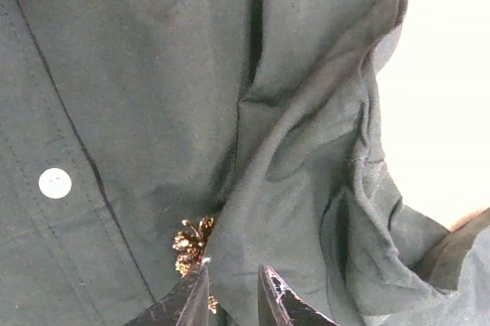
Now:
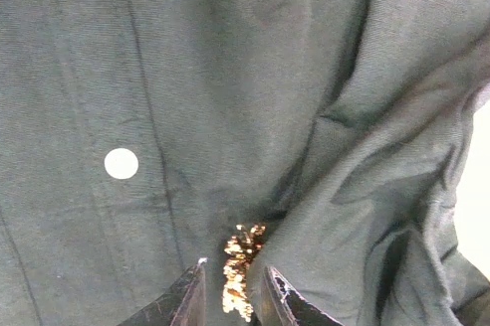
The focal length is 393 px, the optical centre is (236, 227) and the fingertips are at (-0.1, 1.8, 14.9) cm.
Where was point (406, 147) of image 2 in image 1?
[321, 113]
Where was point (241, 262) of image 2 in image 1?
[193, 256]
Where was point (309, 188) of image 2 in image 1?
[242, 171]
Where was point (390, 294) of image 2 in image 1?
[348, 259]
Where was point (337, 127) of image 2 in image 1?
[261, 109]
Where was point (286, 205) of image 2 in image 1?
[228, 192]
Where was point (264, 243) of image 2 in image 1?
[211, 232]
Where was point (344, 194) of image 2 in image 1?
[277, 170]
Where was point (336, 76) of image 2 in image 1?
[249, 59]
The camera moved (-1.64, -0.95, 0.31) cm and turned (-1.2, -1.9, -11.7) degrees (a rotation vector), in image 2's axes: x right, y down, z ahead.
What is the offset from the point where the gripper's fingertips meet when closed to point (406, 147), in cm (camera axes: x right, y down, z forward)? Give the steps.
In image 1: (321, 113)
Lens distortion: small
With the camera's turn undone = (321, 113) rotated by (1.2, 1.9, 11.7) degrees = (358, 124)
Parallax in x = 358 - 406 = -48 px
Pixels from centre = 358 - 236 = 122 px
Depth = (focal length * move right - pixels from centre * move ahead) / parallax = (393 * (-1.64) - 122 * 0.31) / (-48) = (-644.52 - 37.82) / (-48) = -682.34 / (-48) = 14.2 cm
Right of the camera = (x - centre x) * depth / focal length = (406 - 236) * 14.2 / 393 = 6.1 cm
Down from the camera = (y - centre y) * depth / focal length = (147 - 227) * 14.2 / 393 = -2.9 cm
From the fingertips = (right, down, depth) - fingertips = (6.1, -2.9, 14.2) - (-0.1, 1.8, 14.9) = (6.2, -4.7, -0.7) cm
Would the fingertips close on that exact spot? no
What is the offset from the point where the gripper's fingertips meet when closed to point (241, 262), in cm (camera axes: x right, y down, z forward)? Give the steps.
In image 1: (193, 256)
Lens distortion: small
With the camera's turn undone = (193, 256) rotated by (1.2, 1.9, 11.7) degrees = (202, 240)
Parallax in x = 202 - 241 = -39 px
Pixels from centre = 202 - 236 = -34 px
Depth = (focal length * move right - pixels from centre * move ahead) / parallax = (393 * (-1.64) - (-34) * 0.31) / (-39) = (-644.52 - (-10.54)) / (-39) = -633.98 / (-39) = 16.3 cm
Right of the camera = (x - centre x) * depth / focal length = (241 - 236) * 16.3 / 393 = 0.2 cm
Down from the camera = (y - centre y) * depth / focal length = (262 - 227) * 16.3 / 393 = 1.5 cm
From the fingertips = (right, down, depth) - fingertips = (0.2, 1.5, 16.3) - (-0.1, 1.8, 14.9) = (0.3, -0.3, 1.4) cm
Would the fingertips close on that exact spot? maybe
